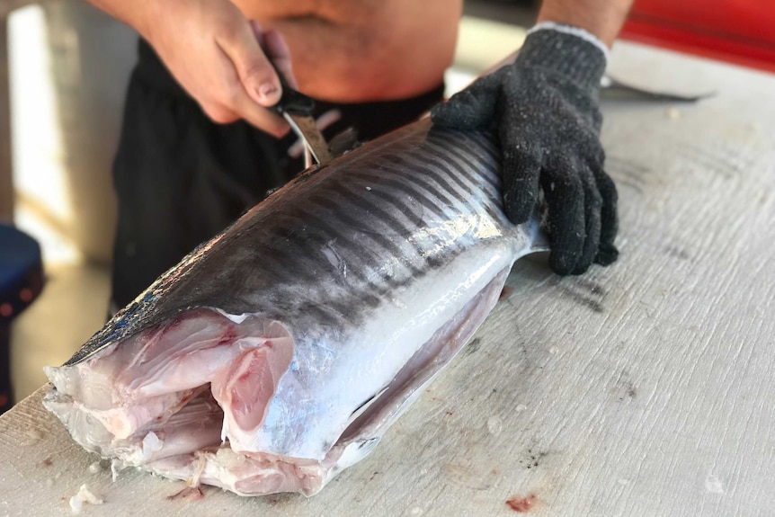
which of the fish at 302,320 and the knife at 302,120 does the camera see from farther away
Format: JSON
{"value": "knife"}
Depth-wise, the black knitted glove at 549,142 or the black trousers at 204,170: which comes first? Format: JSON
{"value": "black knitted glove"}
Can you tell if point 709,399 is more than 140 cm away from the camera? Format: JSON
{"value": false}
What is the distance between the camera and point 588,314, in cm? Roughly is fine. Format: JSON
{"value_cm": 96}
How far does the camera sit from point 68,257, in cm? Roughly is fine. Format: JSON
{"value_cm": 173}
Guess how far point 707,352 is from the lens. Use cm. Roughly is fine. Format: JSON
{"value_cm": 92}
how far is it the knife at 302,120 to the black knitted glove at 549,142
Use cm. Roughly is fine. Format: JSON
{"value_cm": 22}
